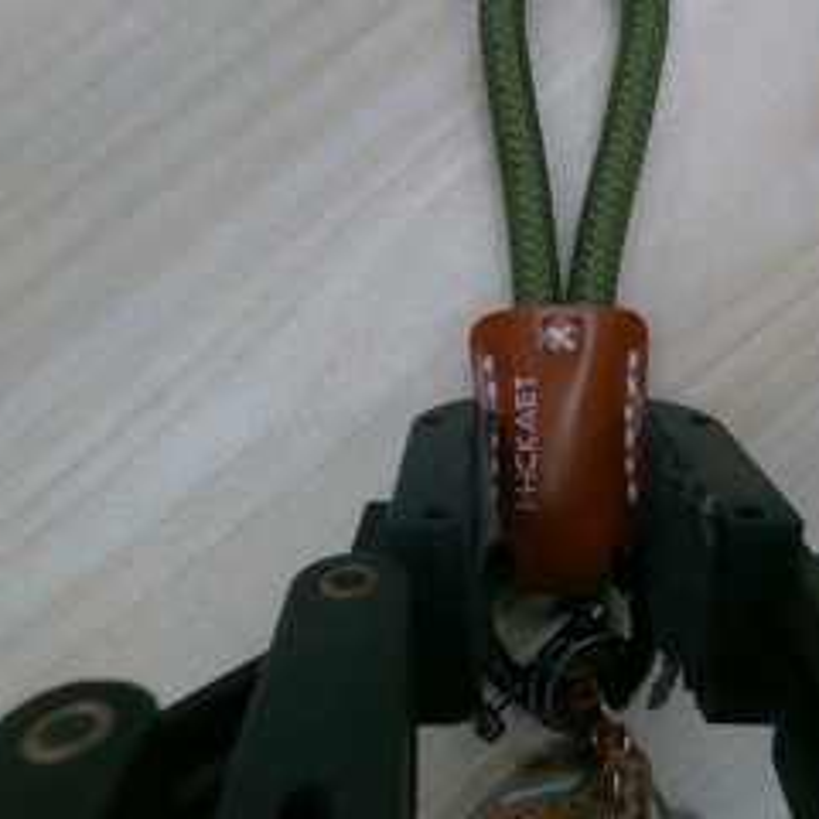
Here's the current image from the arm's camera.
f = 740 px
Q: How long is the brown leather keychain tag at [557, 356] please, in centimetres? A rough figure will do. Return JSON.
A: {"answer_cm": 3}
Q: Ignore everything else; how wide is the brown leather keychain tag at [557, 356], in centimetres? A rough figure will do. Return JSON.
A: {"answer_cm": 2}
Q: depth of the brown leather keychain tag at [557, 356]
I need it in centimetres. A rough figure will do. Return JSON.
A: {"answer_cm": 9}
